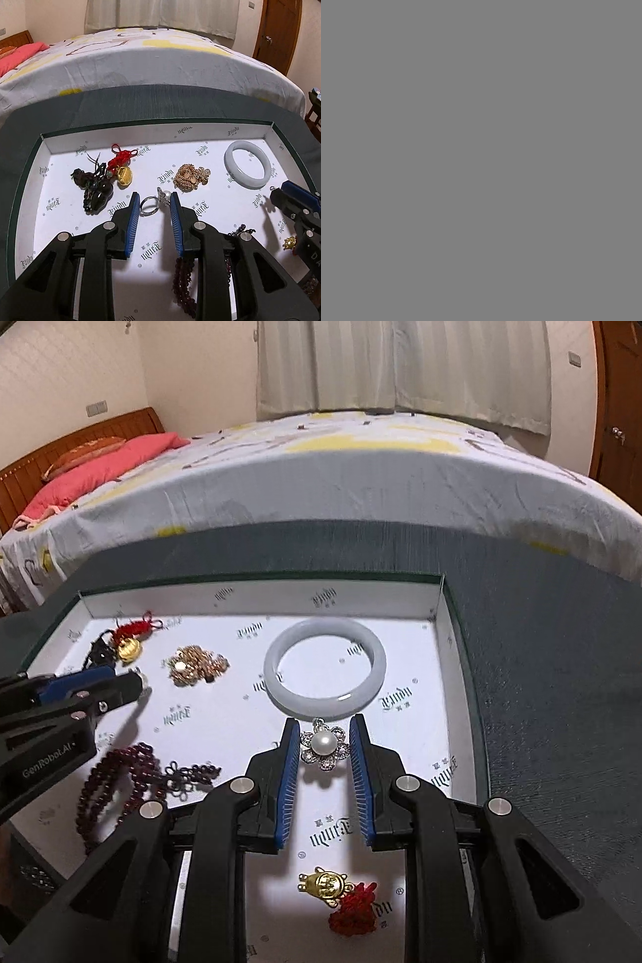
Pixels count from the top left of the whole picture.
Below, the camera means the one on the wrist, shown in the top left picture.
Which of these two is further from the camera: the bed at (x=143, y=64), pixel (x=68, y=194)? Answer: bed at (x=143, y=64)
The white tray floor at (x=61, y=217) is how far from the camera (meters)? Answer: 0.118
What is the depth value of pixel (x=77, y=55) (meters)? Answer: 0.308
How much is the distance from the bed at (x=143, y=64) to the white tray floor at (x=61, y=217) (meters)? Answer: 0.347
